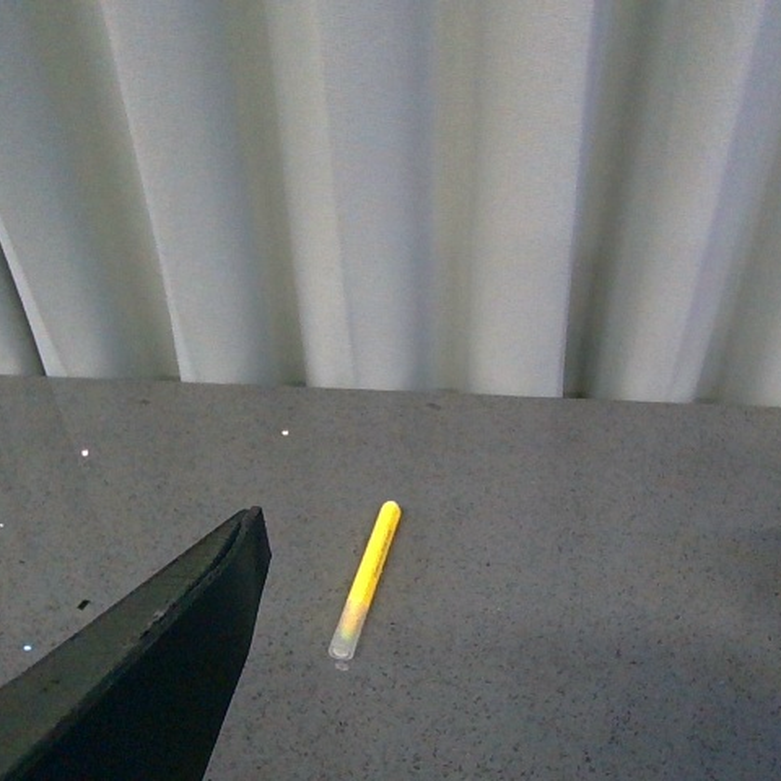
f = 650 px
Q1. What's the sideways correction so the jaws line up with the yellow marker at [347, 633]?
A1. 81 mm left

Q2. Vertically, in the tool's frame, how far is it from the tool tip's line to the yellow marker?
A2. 257 mm down

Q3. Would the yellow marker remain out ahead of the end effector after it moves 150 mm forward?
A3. yes

